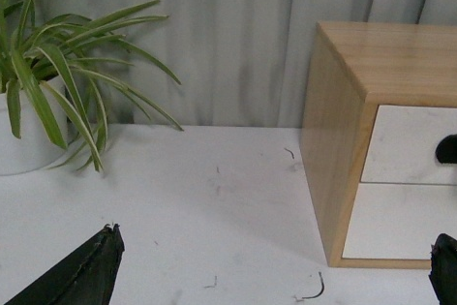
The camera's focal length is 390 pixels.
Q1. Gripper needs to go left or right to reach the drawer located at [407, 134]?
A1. right

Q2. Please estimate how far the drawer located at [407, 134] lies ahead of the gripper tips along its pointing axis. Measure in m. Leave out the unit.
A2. 0.219

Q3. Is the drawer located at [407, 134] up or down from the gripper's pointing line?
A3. down

